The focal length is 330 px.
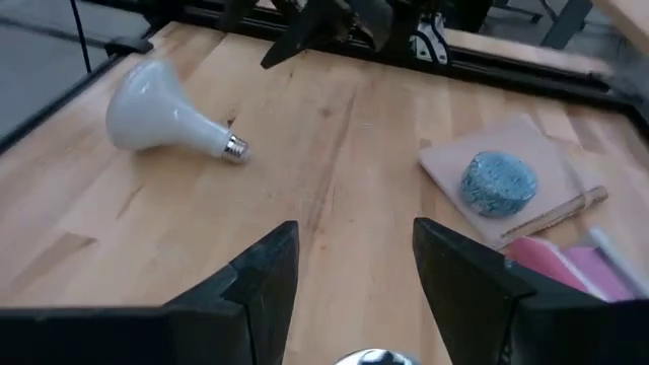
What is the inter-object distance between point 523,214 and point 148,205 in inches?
13.60

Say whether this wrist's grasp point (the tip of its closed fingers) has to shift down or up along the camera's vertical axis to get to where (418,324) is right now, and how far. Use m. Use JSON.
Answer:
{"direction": "down", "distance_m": 0.089}

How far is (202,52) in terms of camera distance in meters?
0.463

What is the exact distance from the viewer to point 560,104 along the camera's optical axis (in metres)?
0.507

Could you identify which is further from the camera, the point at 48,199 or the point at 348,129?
the point at 348,129

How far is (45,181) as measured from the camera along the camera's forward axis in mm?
287

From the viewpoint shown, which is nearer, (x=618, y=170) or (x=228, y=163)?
(x=228, y=163)

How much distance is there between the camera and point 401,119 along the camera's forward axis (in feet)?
1.379

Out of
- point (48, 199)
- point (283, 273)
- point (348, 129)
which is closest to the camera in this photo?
point (283, 273)

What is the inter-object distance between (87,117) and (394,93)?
370 millimetres

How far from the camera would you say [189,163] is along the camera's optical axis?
324 millimetres

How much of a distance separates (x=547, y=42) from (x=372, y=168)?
201.0cm

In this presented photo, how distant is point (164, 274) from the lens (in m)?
0.249

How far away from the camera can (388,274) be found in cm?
27.4

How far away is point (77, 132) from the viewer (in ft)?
1.088

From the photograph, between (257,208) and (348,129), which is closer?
(257,208)

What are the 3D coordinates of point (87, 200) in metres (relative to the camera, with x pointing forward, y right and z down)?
(0.281, -0.201, 0.015)

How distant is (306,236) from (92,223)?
174 millimetres

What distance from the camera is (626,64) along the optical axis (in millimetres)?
597

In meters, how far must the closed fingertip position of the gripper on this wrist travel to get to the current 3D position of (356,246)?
0.183

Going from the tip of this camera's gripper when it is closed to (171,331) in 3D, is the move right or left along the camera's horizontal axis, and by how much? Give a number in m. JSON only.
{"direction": "left", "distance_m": 0.028}

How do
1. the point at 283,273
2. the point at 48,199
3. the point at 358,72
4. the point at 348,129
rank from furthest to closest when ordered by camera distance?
1. the point at 358,72
2. the point at 348,129
3. the point at 48,199
4. the point at 283,273

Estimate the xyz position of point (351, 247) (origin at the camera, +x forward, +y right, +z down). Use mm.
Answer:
(286, 24, 56)

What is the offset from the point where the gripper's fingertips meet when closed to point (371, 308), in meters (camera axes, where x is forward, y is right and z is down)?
(0.144, 0.026, 0.077)

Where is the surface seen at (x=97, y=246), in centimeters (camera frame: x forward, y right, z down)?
(25.5, -17.5, 4.9)

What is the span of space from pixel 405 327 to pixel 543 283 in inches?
7.96

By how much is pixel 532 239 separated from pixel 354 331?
0.179m
